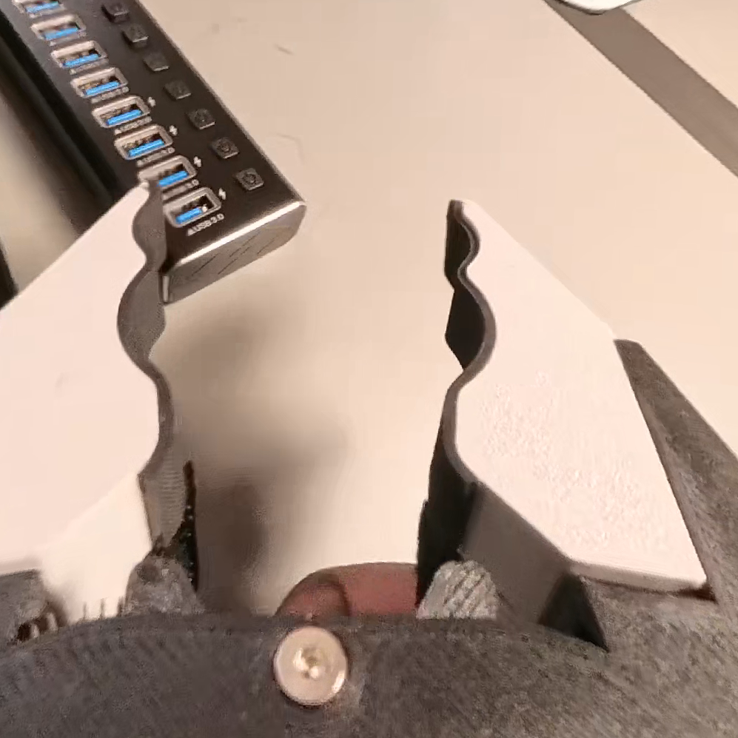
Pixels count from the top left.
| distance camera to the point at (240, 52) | 21.9 cm. |
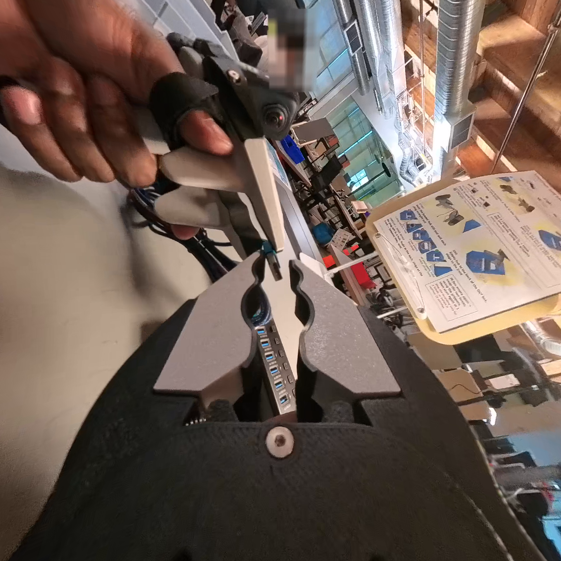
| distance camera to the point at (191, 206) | 16.0 cm. |
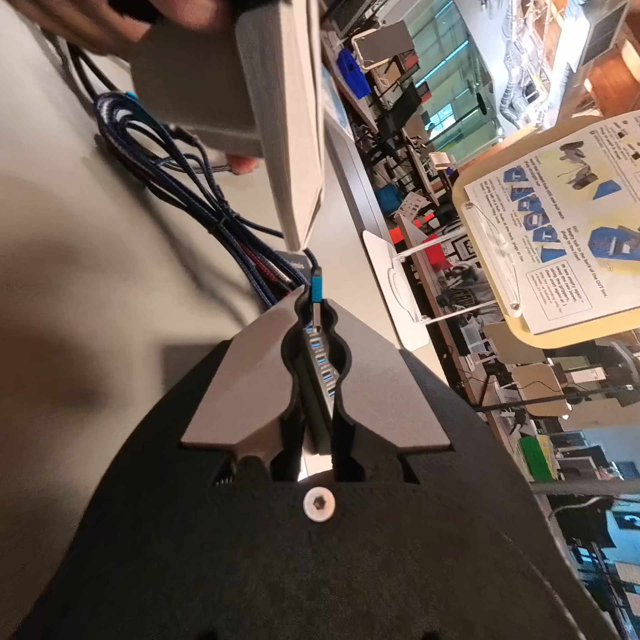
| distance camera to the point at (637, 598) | 309.9 cm. |
